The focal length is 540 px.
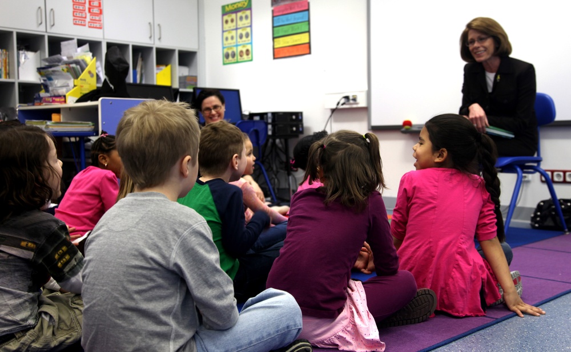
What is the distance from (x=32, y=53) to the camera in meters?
5.01

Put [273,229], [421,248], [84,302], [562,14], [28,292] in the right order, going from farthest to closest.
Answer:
1. [562,14]
2. [273,229]
3. [421,248]
4. [28,292]
5. [84,302]

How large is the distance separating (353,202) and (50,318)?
86 cm

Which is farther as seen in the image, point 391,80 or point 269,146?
point 269,146

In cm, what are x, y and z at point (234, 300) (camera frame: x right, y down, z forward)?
(-11, 27, 116)

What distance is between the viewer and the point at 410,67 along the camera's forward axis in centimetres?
450

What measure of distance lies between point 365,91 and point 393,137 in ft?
1.66

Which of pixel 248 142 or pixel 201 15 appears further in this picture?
pixel 201 15

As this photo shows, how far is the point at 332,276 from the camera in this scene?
1.48 m

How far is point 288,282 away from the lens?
1.50m

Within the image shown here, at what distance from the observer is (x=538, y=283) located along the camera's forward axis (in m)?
2.24

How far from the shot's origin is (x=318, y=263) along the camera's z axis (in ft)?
4.84

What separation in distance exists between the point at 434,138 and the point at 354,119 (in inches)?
124

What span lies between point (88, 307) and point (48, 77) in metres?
3.90

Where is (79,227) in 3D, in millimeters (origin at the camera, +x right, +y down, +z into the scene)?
(-800, 200, 2086)

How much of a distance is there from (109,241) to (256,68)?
506 cm

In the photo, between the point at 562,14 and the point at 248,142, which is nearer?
the point at 248,142

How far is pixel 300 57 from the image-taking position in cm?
548

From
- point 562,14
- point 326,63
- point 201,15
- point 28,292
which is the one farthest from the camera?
point 201,15

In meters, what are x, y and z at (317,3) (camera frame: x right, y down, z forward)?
(0.32, -1.69, 5.27)

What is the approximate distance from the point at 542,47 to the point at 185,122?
337 cm

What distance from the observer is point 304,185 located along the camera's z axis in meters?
2.02

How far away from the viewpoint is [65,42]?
4.78 m
